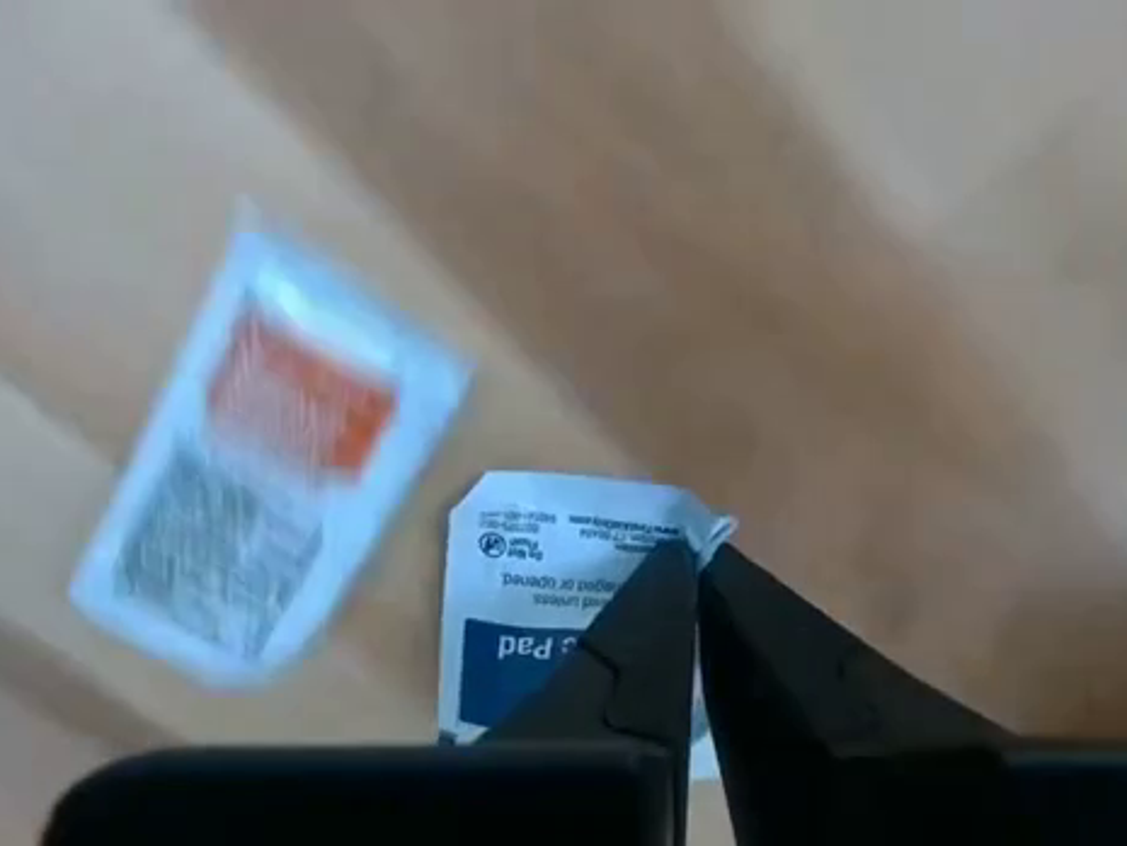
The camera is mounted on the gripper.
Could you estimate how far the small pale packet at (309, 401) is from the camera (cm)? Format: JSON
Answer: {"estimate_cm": 10.8}
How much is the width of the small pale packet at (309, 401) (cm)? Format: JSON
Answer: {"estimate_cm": 3.5}
